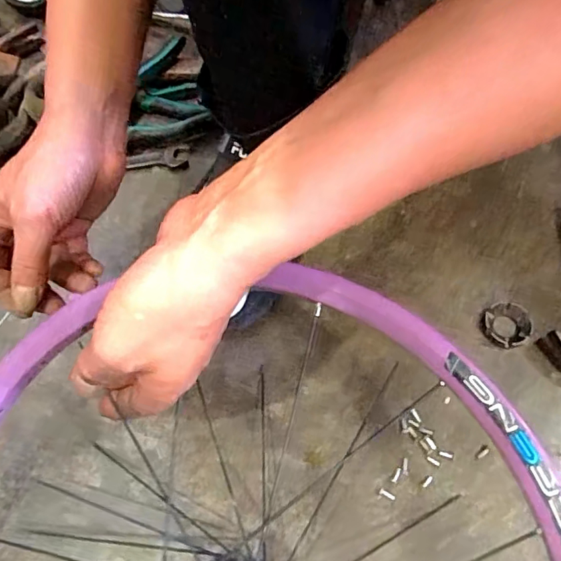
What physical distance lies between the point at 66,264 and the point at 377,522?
30.9cm

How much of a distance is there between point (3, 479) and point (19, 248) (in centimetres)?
20.6

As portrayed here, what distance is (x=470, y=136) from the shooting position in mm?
222

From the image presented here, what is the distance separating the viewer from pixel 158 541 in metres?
0.38

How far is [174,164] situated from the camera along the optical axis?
1.803ft

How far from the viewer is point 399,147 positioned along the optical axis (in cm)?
22.2

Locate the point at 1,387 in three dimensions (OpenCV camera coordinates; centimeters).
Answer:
(-19.3, 7.4, 35.1)

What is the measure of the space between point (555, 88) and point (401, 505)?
0.31 metres

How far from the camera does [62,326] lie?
1.130ft

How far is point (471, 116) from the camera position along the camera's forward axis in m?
0.22

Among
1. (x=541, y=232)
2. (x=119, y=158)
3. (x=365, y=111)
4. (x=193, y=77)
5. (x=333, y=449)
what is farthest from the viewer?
(x=193, y=77)

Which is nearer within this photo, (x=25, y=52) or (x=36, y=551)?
(x=36, y=551)

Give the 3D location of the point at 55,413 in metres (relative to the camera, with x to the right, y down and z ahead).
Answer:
(-0.192, 0.113, 0.434)

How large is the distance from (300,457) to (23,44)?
1.913 ft

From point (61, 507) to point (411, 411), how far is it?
29.1 centimetres

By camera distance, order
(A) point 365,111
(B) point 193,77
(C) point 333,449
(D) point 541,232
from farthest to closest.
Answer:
(B) point 193,77, (D) point 541,232, (C) point 333,449, (A) point 365,111

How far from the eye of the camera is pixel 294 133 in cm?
23.6

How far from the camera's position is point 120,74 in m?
0.35

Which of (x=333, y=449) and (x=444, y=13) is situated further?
(x=333, y=449)

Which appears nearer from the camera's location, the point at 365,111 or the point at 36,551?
the point at 365,111

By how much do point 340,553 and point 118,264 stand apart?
0.32 m

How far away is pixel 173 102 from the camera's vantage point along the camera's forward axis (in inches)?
22.32

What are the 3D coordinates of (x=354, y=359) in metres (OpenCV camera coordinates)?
(0.065, 0.069, 0.442)
